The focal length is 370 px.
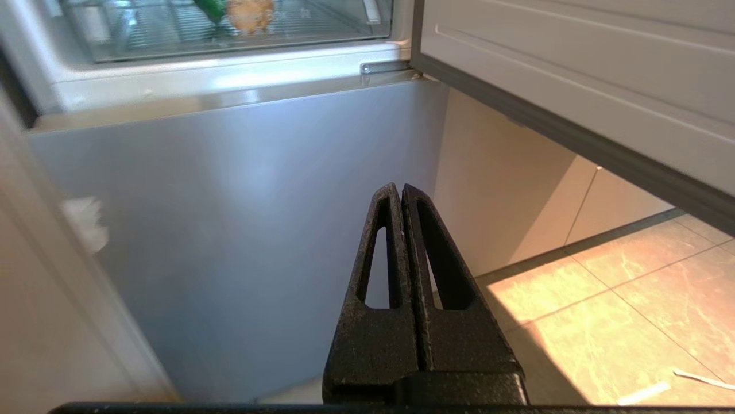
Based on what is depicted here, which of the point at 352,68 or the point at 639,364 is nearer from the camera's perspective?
the point at 352,68

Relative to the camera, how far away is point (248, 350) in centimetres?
79.6

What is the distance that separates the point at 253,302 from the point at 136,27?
0.50 meters

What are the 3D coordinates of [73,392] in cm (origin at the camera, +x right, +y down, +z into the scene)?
(-63.5, 39.5, 79.5)

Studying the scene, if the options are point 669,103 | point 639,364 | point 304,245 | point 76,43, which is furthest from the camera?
point 639,364

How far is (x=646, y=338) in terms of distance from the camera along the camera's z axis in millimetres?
1104

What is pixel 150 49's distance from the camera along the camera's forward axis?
528 millimetres

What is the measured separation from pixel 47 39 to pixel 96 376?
27.22 inches

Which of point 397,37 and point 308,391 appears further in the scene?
point 308,391

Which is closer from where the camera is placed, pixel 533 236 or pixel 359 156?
pixel 359 156

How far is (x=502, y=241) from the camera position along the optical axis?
1086mm

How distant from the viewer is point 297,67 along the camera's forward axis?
603mm

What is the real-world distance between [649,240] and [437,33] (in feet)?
4.58

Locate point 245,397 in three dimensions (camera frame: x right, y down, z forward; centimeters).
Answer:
(-29.1, 44.3, 87.2)

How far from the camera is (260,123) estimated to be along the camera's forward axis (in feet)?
1.83

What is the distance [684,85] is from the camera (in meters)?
0.30

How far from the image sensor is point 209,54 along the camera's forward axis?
55.2cm

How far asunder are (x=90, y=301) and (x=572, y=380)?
115.5 cm

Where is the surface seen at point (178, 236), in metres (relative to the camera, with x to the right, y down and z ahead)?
(-0.305, 0.044, 0.594)

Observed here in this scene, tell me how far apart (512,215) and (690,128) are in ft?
2.48

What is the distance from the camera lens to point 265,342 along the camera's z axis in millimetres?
806

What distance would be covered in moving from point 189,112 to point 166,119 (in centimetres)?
3.2

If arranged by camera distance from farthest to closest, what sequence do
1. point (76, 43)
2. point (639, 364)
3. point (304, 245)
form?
point (639, 364)
point (304, 245)
point (76, 43)
